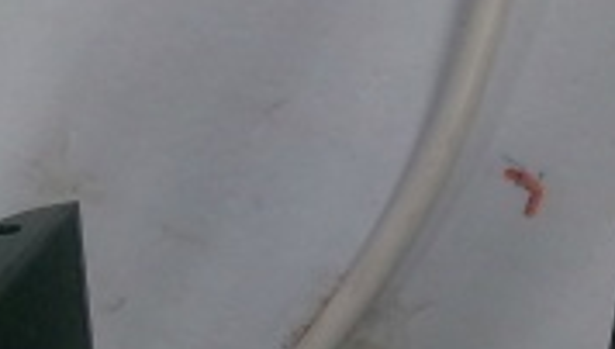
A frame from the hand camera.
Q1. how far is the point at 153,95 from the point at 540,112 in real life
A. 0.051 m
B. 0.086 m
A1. B. 0.086 m

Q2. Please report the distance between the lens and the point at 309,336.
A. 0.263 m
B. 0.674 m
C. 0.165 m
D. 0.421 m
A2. C. 0.165 m

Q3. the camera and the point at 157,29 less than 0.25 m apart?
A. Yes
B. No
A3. A. Yes

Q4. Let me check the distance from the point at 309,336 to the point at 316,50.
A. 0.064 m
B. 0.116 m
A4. A. 0.064 m

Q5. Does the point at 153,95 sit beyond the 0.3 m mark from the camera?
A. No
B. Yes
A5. A. No

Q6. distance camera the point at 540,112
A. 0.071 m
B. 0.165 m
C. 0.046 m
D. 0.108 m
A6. B. 0.165 m

